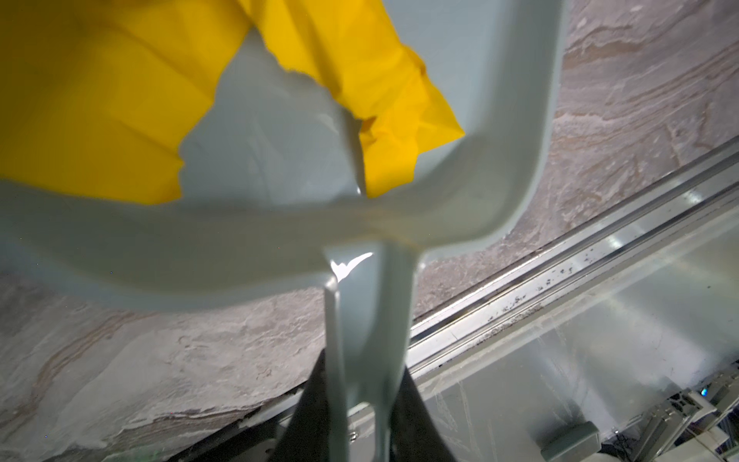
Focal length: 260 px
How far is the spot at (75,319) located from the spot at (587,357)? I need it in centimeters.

About 38.6 centimeters.

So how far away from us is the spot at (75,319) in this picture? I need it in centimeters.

About 10.9 centimeters.

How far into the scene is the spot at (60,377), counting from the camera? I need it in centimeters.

About 12.1 centimeters.

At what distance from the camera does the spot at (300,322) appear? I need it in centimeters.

About 14.2 centimeters.

